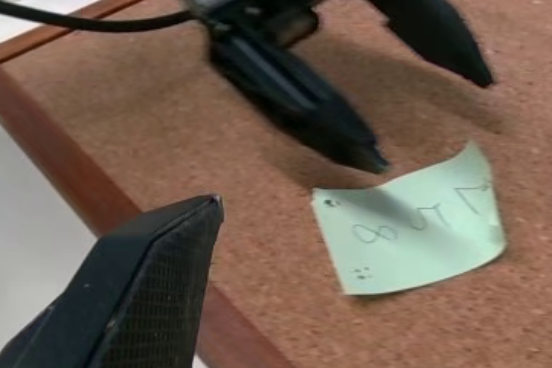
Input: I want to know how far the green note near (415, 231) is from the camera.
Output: 0.224 m
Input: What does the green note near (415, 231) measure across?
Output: 0.067 m
